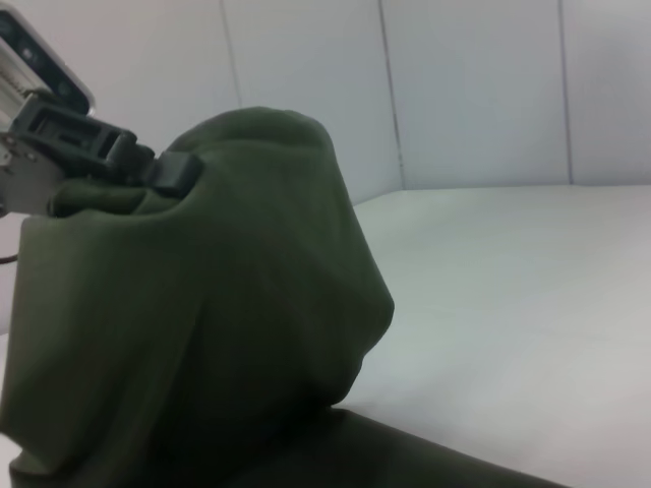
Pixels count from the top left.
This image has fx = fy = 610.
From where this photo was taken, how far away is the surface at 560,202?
Approx. 969 mm.
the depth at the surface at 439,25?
Approx. 1137 mm.
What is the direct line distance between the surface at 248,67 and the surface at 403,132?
Approx. 379 mm.
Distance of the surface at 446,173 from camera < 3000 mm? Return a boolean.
True
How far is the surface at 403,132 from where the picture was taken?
Approx. 1267 mm.
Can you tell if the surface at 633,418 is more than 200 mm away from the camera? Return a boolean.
True
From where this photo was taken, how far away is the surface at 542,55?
Approx. 1023 mm.
